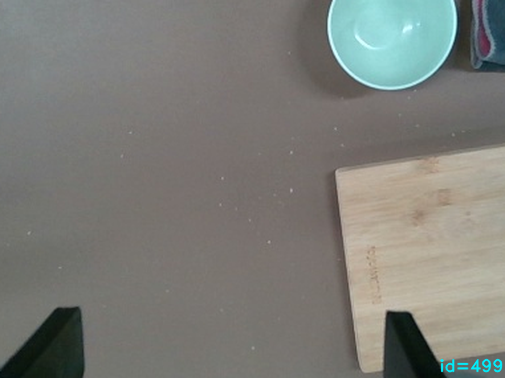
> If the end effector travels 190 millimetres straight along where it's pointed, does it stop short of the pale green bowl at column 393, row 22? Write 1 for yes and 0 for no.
1
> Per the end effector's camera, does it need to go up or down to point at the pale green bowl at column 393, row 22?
up
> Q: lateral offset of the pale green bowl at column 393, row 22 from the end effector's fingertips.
134 millimetres to the right
